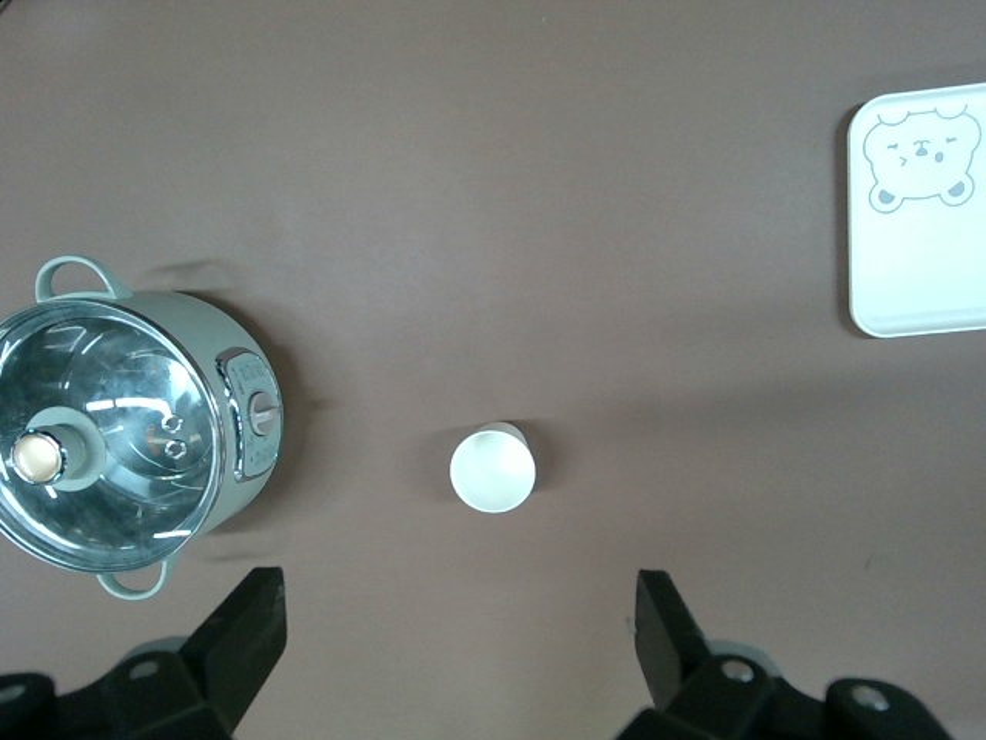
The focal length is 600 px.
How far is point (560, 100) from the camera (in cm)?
56.9
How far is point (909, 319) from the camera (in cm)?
56.9
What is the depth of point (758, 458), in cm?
60.4
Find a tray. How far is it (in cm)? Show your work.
Location: (925, 248)
Edges: (915, 91), (915, 335)
Apparent size = 335 - 91 = 244 px
Actual size: about 22.3 cm
Depth = focal length * actual size / apparent size = 600 * 22.3 / 244 = 54.8 cm
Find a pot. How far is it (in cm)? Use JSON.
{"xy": [124, 426], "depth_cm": 54.9}
